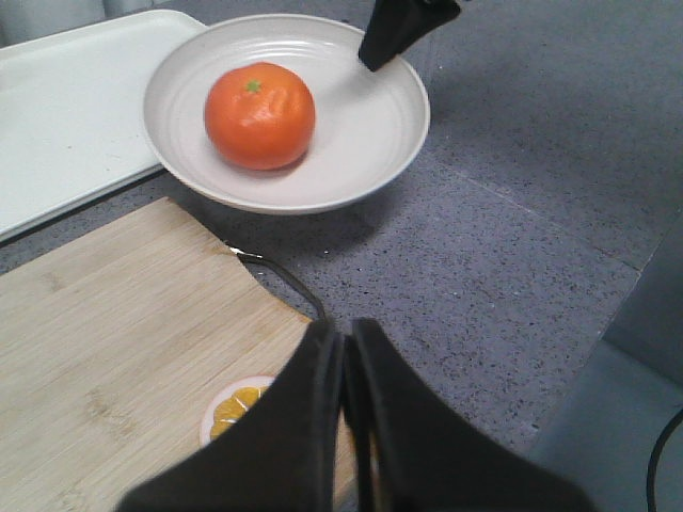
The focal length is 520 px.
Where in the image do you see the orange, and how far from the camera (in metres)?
(260, 114), 0.329 metres

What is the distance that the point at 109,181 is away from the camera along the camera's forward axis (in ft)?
1.310

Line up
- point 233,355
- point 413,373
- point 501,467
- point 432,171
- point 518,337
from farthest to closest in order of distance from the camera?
point 432,171 → point 518,337 → point 233,355 → point 413,373 → point 501,467

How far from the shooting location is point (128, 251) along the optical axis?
0.350m

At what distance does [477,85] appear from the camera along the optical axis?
0.578 metres

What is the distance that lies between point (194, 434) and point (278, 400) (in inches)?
8.18

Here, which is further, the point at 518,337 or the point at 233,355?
the point at 518,337

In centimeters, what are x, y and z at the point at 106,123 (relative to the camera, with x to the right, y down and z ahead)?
(-21.2, -9.8, 47.2)

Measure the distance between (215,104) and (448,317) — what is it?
8.10 inches

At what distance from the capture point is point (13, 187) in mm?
405

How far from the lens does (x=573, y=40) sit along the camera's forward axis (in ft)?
2.228

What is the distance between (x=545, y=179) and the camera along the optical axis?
0.464 metres

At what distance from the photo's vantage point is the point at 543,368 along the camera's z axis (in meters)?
0.325

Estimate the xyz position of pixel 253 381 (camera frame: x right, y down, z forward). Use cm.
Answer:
(-4.9, 8.2, 28.8)

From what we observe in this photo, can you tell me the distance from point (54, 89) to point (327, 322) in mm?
500

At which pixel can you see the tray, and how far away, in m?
(63, 117), 0.473 m

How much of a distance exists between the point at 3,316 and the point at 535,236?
0.366 m

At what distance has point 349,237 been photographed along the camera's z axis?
0.396 metres

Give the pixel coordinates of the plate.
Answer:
[363,140]
